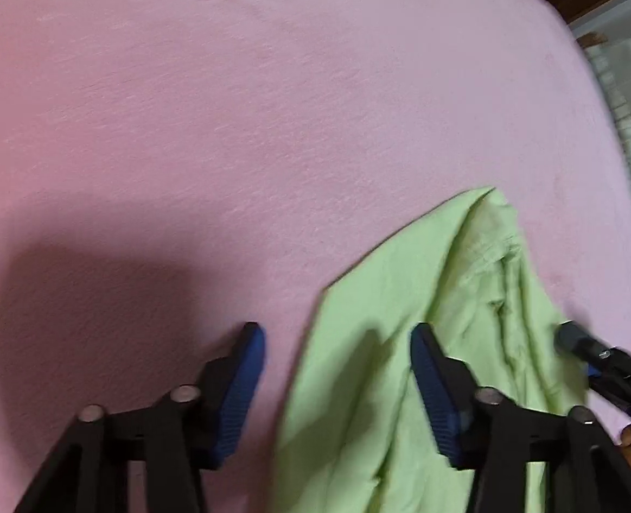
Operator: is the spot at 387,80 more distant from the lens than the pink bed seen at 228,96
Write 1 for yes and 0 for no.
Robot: 1
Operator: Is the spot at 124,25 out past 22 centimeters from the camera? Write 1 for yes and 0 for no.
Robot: 0
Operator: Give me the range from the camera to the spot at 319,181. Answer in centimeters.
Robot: About 16.8 centimeters from the camera.
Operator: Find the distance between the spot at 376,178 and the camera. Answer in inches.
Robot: About 7.3 inches from the camera.
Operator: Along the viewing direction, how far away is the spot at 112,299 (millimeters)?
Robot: Approximately 117 millimeters.
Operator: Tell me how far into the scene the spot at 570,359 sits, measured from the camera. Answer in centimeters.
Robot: Depth: 21.0 centimeters.
